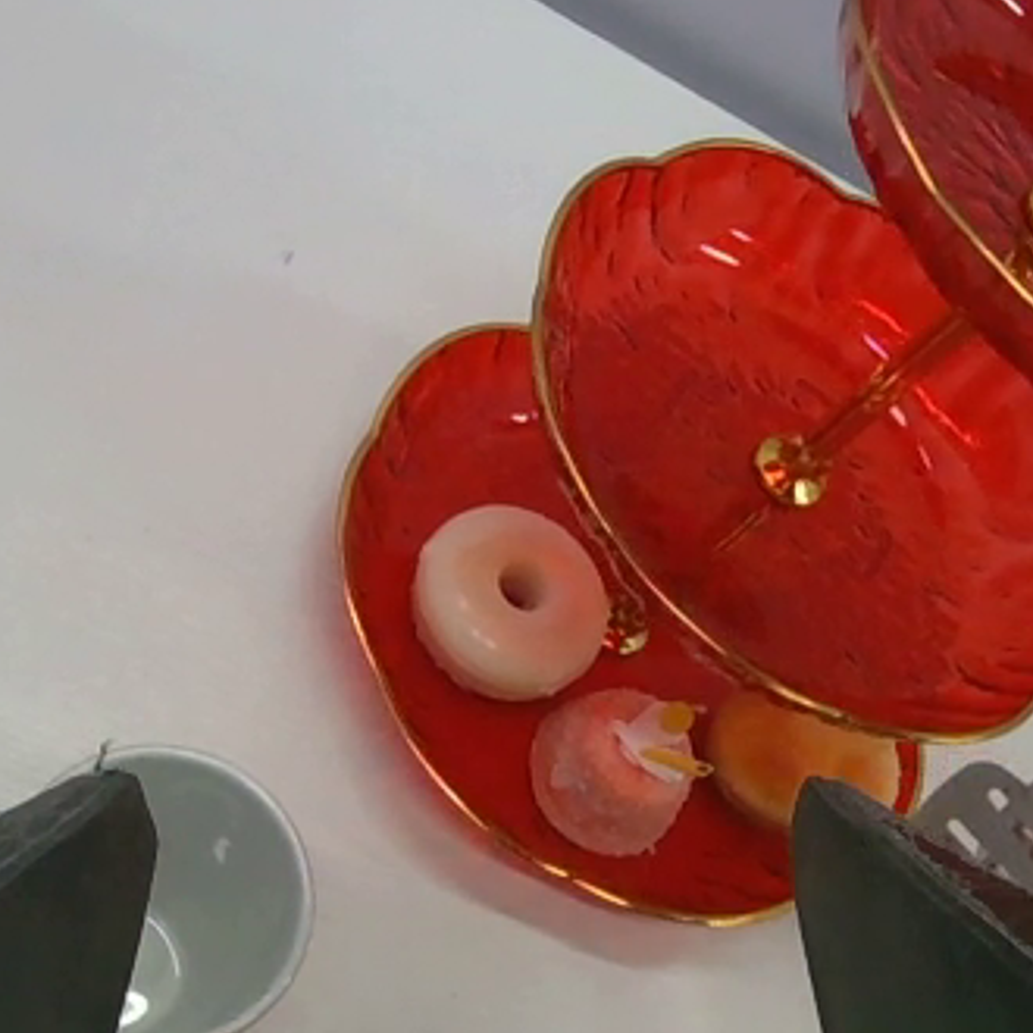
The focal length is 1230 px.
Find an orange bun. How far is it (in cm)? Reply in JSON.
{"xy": [768, 746], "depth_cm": 42.3}
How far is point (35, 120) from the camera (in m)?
0.457
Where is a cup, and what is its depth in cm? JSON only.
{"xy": [226, 931], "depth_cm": 29.8}
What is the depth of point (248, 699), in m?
0.394
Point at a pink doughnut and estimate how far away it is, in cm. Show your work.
Pixel: (511, 605)
Endpoints: (437, 532), (579, 674)
Size in pixels = √((579 - 437)² + (674 - 532)²) = 201 px
Physical size ≈ 6.7 cm
Depth = focal length · physical size / size in pixels = 1230 · 6.7 / 201 = 41.0 cm
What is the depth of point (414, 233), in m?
0.510
